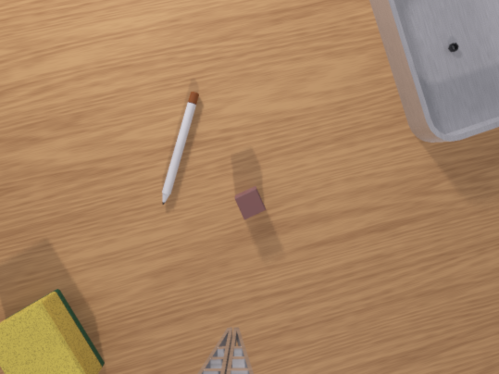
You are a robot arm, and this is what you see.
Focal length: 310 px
> Does the ray from the fingers go within 0.018 meters of the cube @ (250, 203)? Return a boolean.
false
> Need the left-right offset of the tray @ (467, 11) wrt the fingertips. Report lengths in m. Number only. Positive means right.
0.276
> How far do I shift left or right to line up with the pen? Report lengths in m. Number only. Use signs: + is right.
-0.079
> In order to align with the nut, should the arm translate left or right?
right
> Do we move right or left to line up with the sponge @ (43, 341)?
left
> From the fingertips, how far forward (along the gripper axis) is the tray? Report lengths in m. Number only.
0.232
> For alignment with pixel (41, 233), would you move the gripper left or right?
left
> Along the approach axis only, how far from the fingertips to the nut? Report lengths in m. Number only.
0.227
